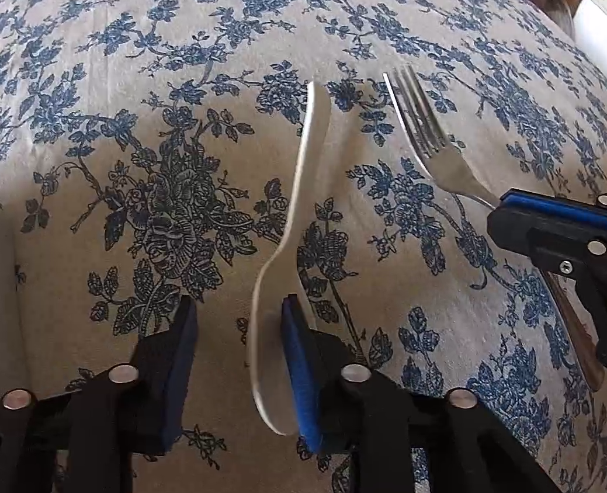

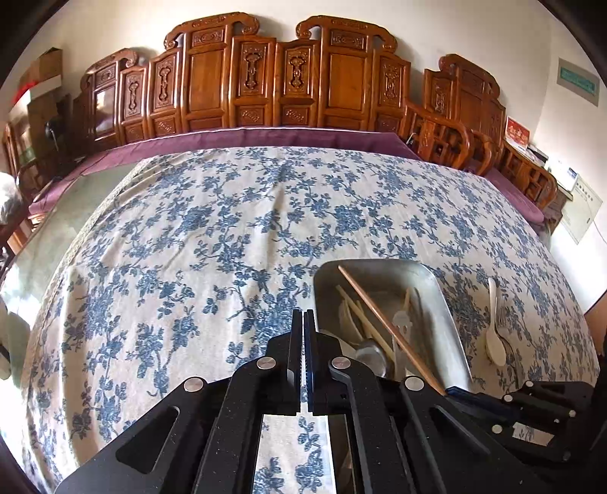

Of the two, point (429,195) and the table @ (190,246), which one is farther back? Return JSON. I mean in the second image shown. {"estimate": "point (429,195)"}
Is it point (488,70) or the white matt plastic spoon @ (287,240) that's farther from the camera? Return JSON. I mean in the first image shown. {"estimate": "point (488,70)"}
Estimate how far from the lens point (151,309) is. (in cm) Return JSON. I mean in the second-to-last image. {"estimate_cm": 12.7}
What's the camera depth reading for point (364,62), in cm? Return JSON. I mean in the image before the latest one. {"estimate_cm": 19.7}
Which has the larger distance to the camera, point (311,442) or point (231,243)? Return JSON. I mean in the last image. {"estimate": "point (231,243)"}
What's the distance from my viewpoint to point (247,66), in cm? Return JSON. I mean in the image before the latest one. {"estimate_cm": 18.5}
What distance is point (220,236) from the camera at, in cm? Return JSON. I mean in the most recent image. {"estimate_cm": 29.6}
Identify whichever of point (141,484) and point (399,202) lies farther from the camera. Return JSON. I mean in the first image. {"estimate": "point (399,202)"}
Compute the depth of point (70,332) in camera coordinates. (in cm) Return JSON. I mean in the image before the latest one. {"estimate_cm": 11.8}
